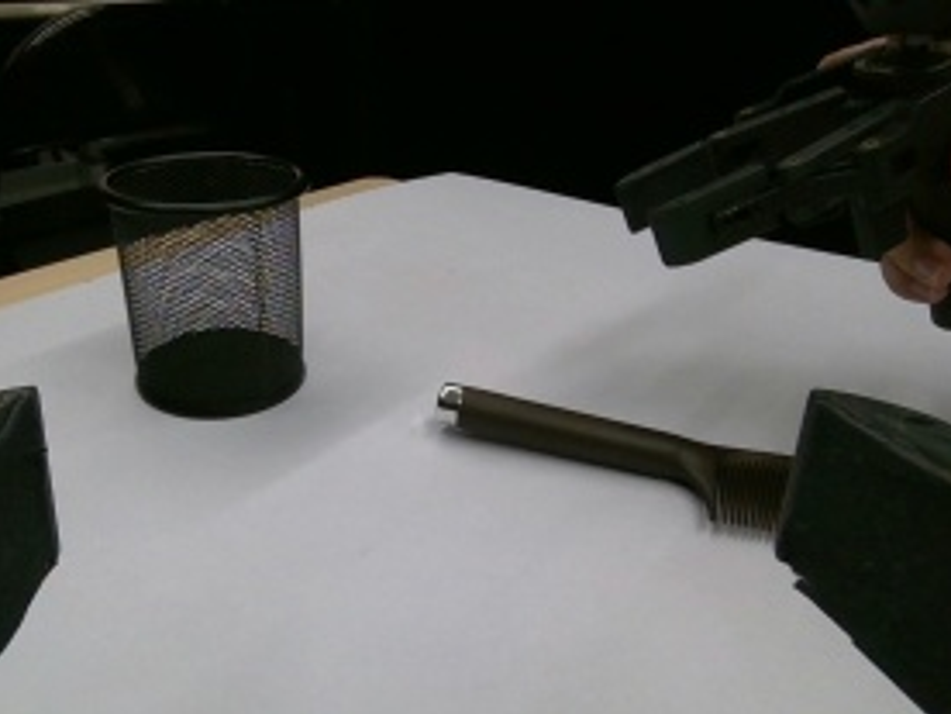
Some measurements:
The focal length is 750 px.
Q: Would you mind estimating how wide the cup is?
A: about 7.5 centimetres
Q: Looking at this picture, how long is the cup?
A: about 12.3 centimetres
Q: How far does the cup lie from the point of view of this shot?
A: about 30.6 centimetres
